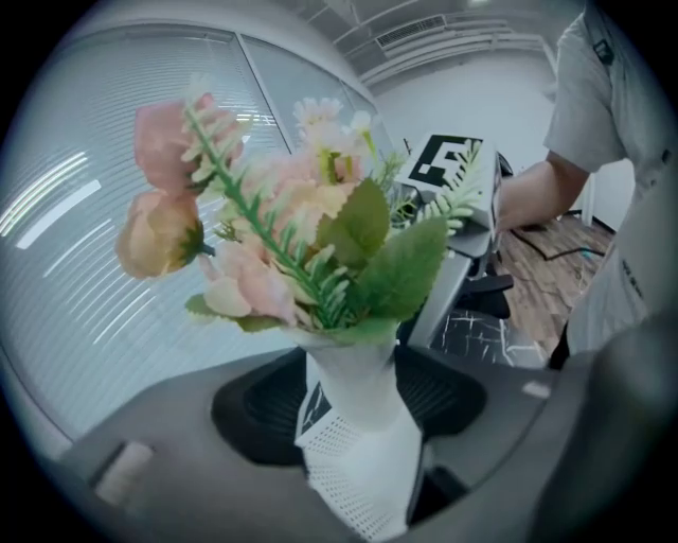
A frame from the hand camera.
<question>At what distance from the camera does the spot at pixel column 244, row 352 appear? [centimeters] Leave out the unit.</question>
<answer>38</answer>
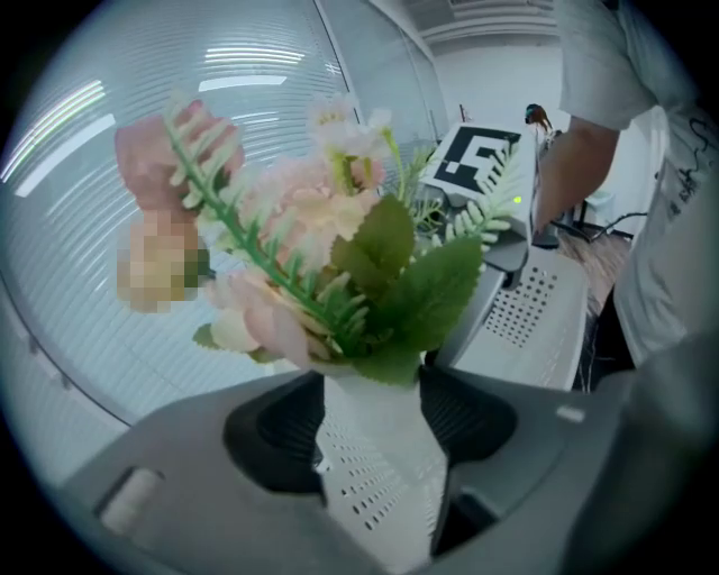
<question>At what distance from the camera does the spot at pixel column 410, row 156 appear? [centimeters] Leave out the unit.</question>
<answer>86</answer>
